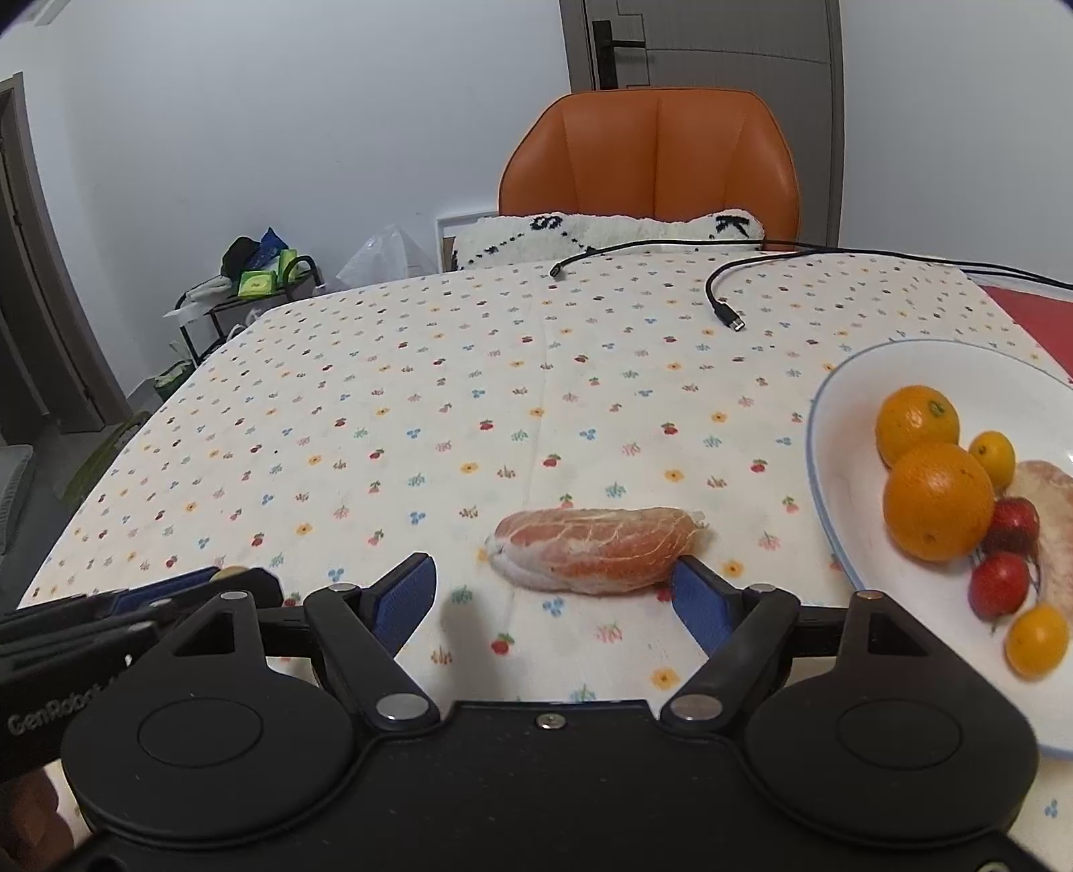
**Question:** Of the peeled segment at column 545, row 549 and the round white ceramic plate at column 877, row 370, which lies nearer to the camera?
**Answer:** the peeled segment

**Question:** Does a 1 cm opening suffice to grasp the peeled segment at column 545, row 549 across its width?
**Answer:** no

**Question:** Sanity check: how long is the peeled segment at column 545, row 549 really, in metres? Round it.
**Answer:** approximately 0.07 m

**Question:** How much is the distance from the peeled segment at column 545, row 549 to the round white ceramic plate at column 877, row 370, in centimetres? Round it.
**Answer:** approximately 16 cm

